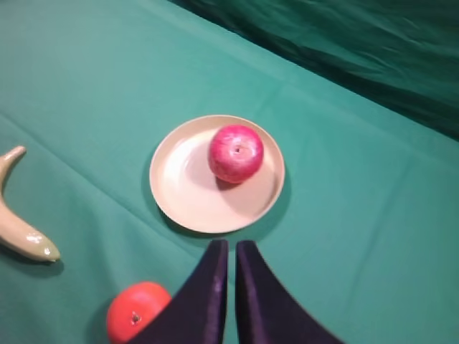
### Which is larger in real life: the apple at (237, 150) or the plate at (206, 204)?
[a] the apple [b] the plate
[b]

### Determine if the green cloth at (102, 75) sits right or left of the plate at (206, 204) in the picture.
[a] left [b] right
[a]

### I'm trying to figure out the layout here. Is the apple on the left or the right of the green cloth at (102, 75) in the photo?
[a] left [b] right
[b]

### How must the banana at (19, 236) translate in the camera frame (left/right, up/down, forward/back) to arrive where the green cloth at (102, 75) is?
[a] 1.5 inches left, 9.2 inches down, 6.6 inches forward [b] 1.5 inches right, 9.2 inches up, 6.6 inches forward [c] 1.5 inches right, 9.2 inches down, 6.6 inches forward [d] 1.5 inches left, 9.2 inches up, 6.6 inches forward
[b]

### Up or down in the image: which way must the green cloth at (102, 75) move to reach the apple?
[a] up [b] down
[b]

### With the plate at (206, 204) as the reference, is the apple down or up on screen?
[a] up [b] down
[a]

